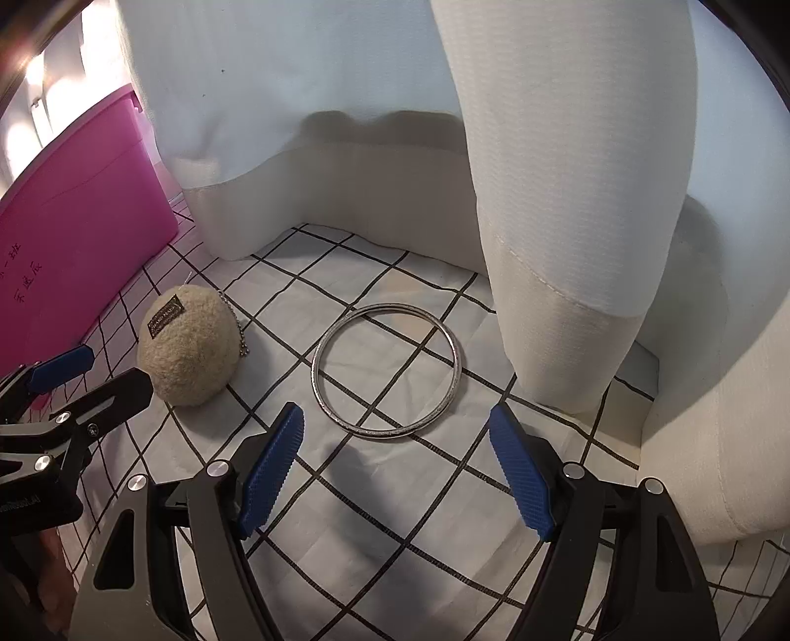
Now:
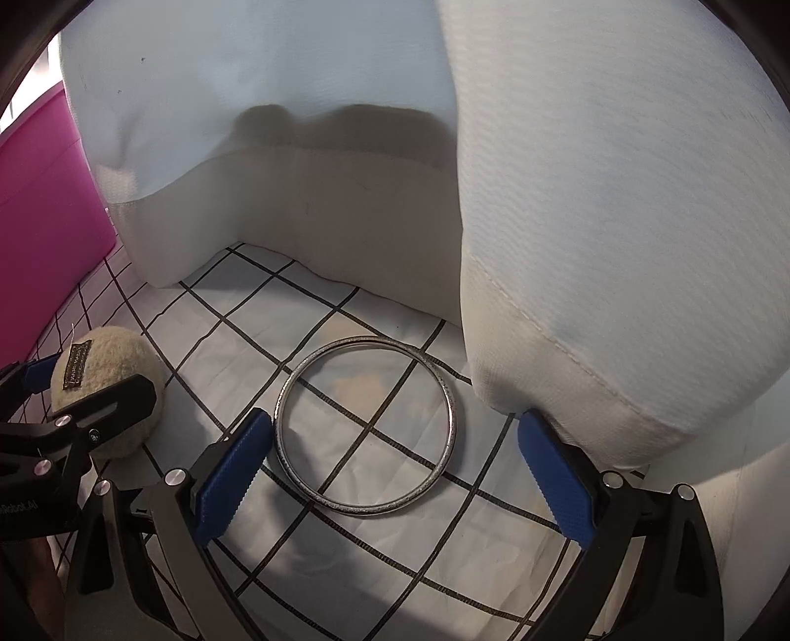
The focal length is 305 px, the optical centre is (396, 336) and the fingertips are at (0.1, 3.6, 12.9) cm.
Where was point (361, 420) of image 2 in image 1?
[414, 341]
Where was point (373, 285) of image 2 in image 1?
[420, 249]
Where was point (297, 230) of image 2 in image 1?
[355, 210]
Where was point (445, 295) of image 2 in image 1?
[475, 254]
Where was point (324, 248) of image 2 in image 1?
[378, 223]
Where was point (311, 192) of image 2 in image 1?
[365, 179]
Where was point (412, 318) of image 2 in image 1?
[452, 271]
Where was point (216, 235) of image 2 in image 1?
[285, 215]
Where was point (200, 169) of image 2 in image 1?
[274, 160]
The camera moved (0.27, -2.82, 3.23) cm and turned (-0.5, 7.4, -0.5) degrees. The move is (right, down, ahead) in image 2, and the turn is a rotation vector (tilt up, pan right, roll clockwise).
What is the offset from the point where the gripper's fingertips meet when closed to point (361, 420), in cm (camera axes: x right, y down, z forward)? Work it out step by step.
Match in image 1: (414, 341)
Lens distortion: small
Corrected for the turn = (414, 341) rotated by (0.5, -7.4, 0.5) degrees = (375, 338)
Disparity in y = 338 − 420 = -82 px
Pixels from centre = 338 − 336 = 2 px
Depth = (focal length × move down − pixels from centre × move ahead) ÷ disparity = (305 × (-2.82) − 2 × 3.23) ÷ (-82) = (-860.1 − 6.46) ÷ (-82) = -866.56 ÷ (-82) = 10.6 cm
Right of the camera = (x − centre x) × depth ÷ focal length = (361 − 396) × 10.6 ÷ 305 = -1.2 cm
Down from the camera = (y − centre y) × depth ÷ focal length = (420 − 336) × 10.6 ÷ 305 = 2.9 cm
Offset = (right, down, depth) − fingertips = (-1.2, 2.9, 10.6) − (0.1, 3.6, 12.9) = (-1.3, -0.7, -2.3) cm
If I closed now, would that point be between the fingertips? maybe
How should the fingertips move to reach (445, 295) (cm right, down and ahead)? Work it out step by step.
Match in image 1: (475, 254)
Lens distortion: too large to triangulate
Estimated depth ≈ 12.3 cm
Right of the camera = (x − centre x) × depth ÷ focal length = (445 − 396) × 12.3 ÷ 305 = 2.0 cm
Down from the camera = (y − centre y) × depth ÷ focal length = (295 − 336) × 12.3 ÷ 305 = -1.7 cm
Offset = (right, down, depth) − fingertips = (2.0, -1.7, 12.3) − (0.1, 3.6, 12.9) = (1.9, -5.3, -0.6) cm
If I closed now, would that point be between the fingertips? no
